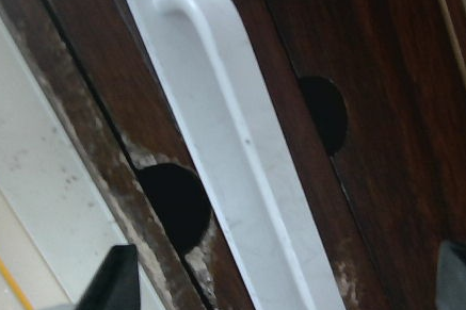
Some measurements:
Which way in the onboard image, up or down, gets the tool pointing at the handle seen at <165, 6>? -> Up.
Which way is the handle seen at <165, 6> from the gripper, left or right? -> Left.
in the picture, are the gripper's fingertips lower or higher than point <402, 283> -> Higher.
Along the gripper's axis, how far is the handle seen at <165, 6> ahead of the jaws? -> 0.9 inches.
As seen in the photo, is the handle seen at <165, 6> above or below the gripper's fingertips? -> Above.
